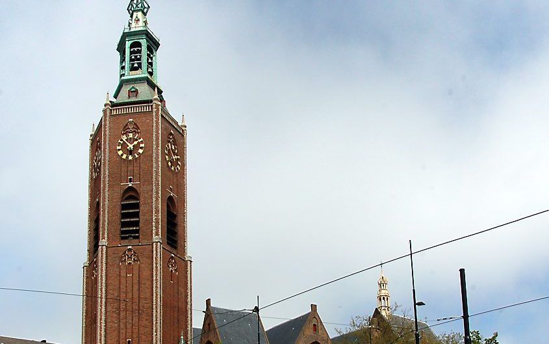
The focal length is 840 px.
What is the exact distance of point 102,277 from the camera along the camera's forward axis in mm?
70062

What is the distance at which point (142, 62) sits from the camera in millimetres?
79750

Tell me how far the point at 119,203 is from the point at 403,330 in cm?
2657

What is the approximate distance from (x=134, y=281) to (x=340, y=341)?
759 inches

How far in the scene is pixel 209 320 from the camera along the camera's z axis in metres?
70.0

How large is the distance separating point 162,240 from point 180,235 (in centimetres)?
392

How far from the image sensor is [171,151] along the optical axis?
76.0 metres

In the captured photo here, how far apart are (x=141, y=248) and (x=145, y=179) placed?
6.00 m

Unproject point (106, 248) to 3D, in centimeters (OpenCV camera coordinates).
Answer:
(-1415, 641, 7094)

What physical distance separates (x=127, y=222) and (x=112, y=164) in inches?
216

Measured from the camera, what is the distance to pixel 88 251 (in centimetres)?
7419

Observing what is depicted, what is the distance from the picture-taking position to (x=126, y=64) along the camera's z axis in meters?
79.8

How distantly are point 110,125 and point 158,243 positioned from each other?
12.0 metres

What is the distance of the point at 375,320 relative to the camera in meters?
65.9

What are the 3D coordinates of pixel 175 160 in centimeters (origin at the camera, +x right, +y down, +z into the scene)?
(-899, -101, 7650)

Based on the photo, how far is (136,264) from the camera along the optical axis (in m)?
70.2

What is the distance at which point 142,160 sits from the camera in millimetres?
73188

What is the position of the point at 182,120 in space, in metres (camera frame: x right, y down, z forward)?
(-8.68, -4.86, 79.62)
